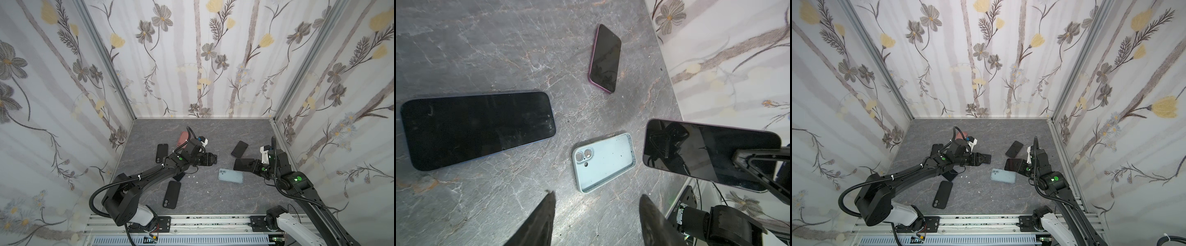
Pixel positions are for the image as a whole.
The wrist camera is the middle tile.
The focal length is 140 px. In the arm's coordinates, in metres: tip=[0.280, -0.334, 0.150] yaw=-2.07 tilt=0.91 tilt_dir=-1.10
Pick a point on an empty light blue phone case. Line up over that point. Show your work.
Empty light blue phone case: at (604, 162)
Where the gripper would land: (540, 178)
Error right in the image ≈ 0.118 m
Error up in the image ≈ 0.019 m
Image right, in the arm's axes = (cos(yaw), sin(yaw)) = (cos(-2.07), sin(-2.07)) = (-0.479, -0.878)
Image up, in the arm's axes = (-sin(yaw), cos(yaw)) = (0.878, -0.479)
Move = error right × image right + error up × image up = 0.118 × (-0.479, -0.878) + 0.019 × (0.878, -0.479) = (-0.040, -0.113) m
New position = tip + move = (0.280, -0.334) + (-0.040, -0.113) = (0.240, -0.447) m
Length of the move = √((-0.040)² + (-0.113)²) = 0.120 m
Lined up to begin with (within 0.02 m)? 0.120 ≥ 0.02, so no
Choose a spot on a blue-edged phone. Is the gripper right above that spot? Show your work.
Blue-edged phone: at (477, 129)
Where the gripper would land: (540, 178)
Error right in the image ≈ -0.079 m
Error up in the image ≈ 0.057 m
Image right, in the arm's axes = (cos(yaw), sin(yaw)) = (cos(-2.07), sin(-2.07)) = (-0.479, -0.878)
Image up, in the arm's axes = (-sin(yaw), cos(yaw)) = (0.878, -0.479)
Move = error right × image right + error up × image up = -0.079 × (-0.479, -0.878) + 0.057 × (0.878, -0.479) = (0.088, 0.042) m
New position = tip + move = (0.280, -0.334) + (0.088, 0.042) = (0.368, -0.292) m
Length of the move = √(0.088² + 0.042²) = 0.098 m
Lined up (within 0.02 m)? 0.098 ≥ 0.02, so no
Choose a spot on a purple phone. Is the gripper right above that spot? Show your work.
Purple phone: at (705, 153)
Where the gripper would land: (540, 178)
Error right in the image ≈ 0.163 m
Error up in the image ≈ 0.032 m
Image right, in the arm's axes = (cos(yaw), sin(yaw)) = (cos(-2.07), sin(-2.07)) = (-0.479, -0.878)
Image up, in the arm's axes = (-sin(yaw), cos(yaw)) = (0.878, -0.479)
Move = error right × image right + error up × image up = 0.163 × (-0.479, -0.878) + 0.032 × (0.878, -0.479) = (-0.050, -0.158) m
New position = tip + move = (0.280, -0.334) + (-0.050, -0.158) = (0.230, -0.492) m
Length of the move = √((-0.050)² + (-0.158)²) = 0.166 m
Lined up (within 0.02 m)? 0.166 ≥ 0.02, so no
